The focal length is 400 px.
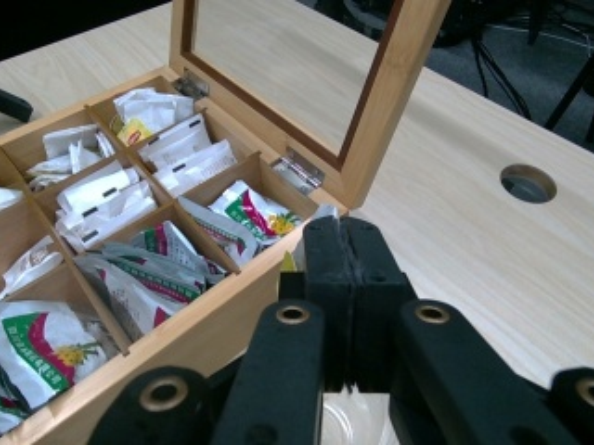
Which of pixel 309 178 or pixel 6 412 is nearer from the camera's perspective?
pixel 6 412

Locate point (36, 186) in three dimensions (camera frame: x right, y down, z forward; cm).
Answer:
(-19.9, -2.8, 30.9)

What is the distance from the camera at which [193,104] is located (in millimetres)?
330

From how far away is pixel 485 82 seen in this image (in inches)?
59.79

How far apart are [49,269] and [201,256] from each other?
10.1 centimetres

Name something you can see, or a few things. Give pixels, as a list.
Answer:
- bag (290, 266)

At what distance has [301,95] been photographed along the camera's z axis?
0.300 m

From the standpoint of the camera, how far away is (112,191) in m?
0.286

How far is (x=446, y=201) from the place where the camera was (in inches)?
14.06

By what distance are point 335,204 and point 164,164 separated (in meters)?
0.140

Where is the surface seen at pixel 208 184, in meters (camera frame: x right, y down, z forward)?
(-0.059, -0.026, 0.274)

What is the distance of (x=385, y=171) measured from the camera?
0.380m

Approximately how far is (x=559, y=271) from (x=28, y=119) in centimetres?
52.8

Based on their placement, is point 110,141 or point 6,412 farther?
point 110,141

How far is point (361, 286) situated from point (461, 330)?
0.068ft

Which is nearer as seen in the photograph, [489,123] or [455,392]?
[455,392]

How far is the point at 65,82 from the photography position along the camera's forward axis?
1.553ft

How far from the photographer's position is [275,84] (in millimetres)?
309
